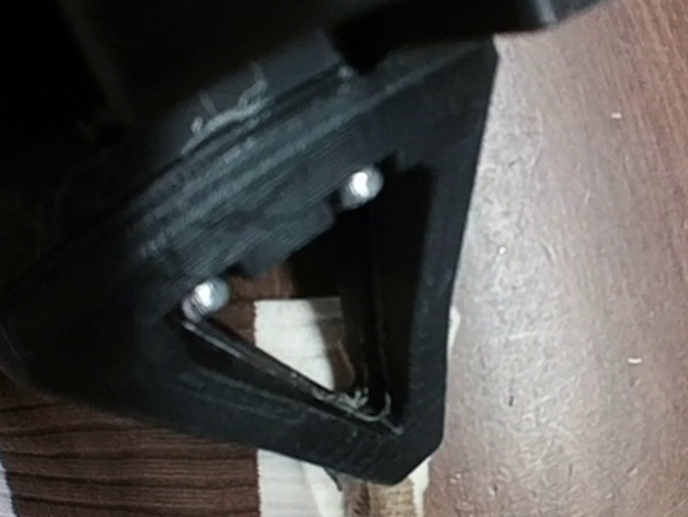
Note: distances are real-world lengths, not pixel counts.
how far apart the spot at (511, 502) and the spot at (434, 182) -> 0.090 metres
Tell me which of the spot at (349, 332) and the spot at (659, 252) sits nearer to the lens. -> the spot at (349, 332)
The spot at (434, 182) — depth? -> 0.066 metres
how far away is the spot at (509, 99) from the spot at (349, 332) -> 0.068 metres
